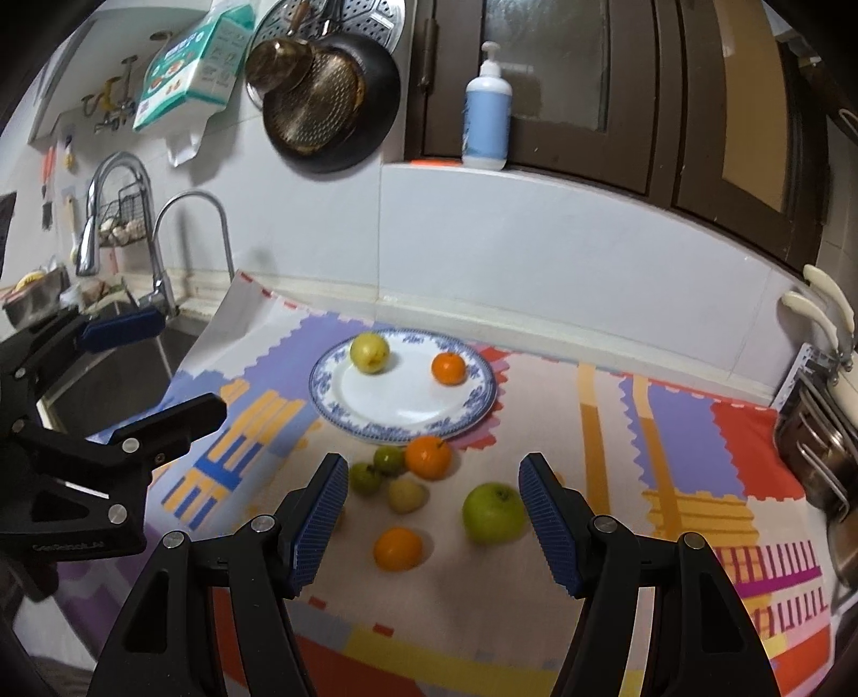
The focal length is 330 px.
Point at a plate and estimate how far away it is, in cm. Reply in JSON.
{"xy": [397, 405], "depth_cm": 35.6}
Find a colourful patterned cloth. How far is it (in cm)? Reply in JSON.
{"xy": [665, 458], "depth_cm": 30.5}
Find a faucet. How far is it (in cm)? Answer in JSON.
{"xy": [162, 298], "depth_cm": 51.2}
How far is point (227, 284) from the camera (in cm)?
55.9
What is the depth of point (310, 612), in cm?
17.0
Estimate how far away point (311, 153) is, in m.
0.356
